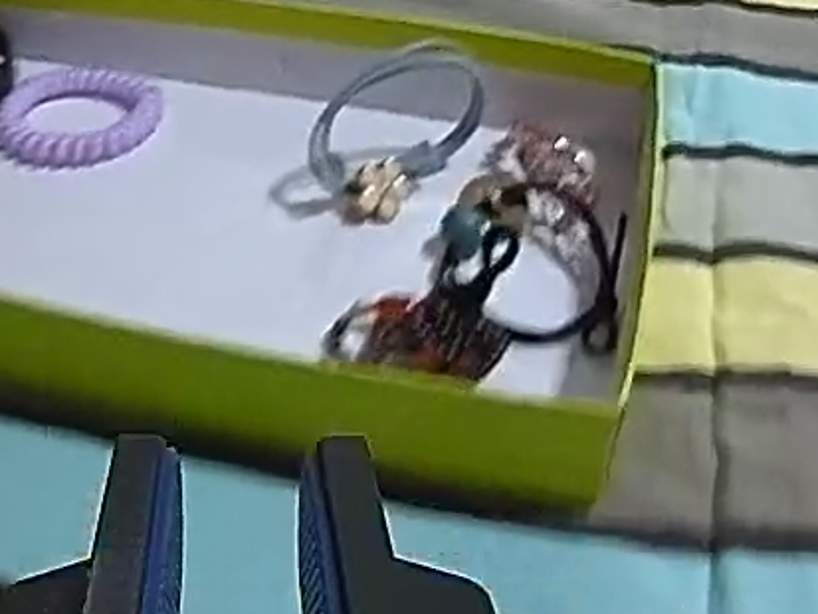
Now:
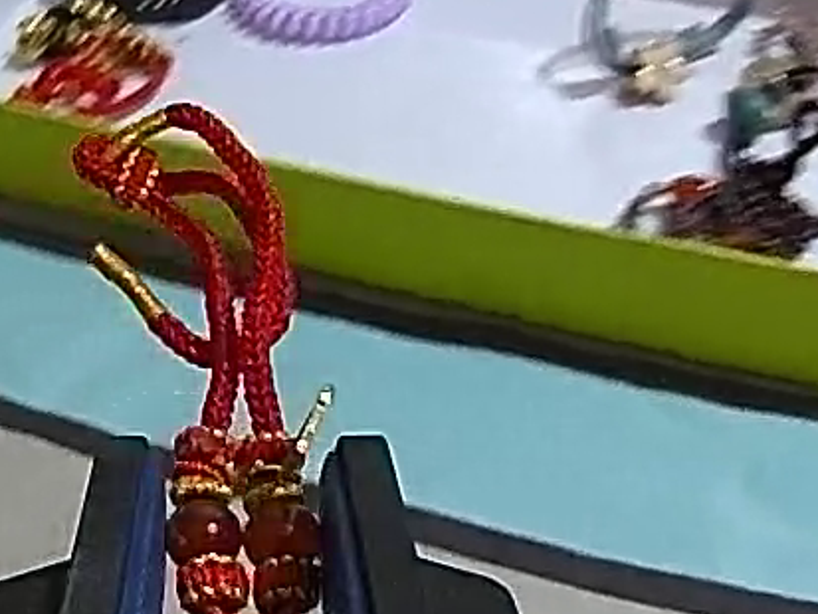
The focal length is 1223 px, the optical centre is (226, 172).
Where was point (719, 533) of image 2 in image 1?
out of view
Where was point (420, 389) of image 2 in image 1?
hidden
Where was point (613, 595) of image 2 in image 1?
out of view
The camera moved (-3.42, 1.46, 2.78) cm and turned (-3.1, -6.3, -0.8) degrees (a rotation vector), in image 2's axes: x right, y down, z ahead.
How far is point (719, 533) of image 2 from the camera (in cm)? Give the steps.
Match in image 1: out of view, so can't triangulate
Estimated depth ≈ 21.3 cm
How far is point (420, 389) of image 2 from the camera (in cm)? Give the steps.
Match in image 1: hidden, so can't triangulate
Estimated depth ≈ 25.2 cm
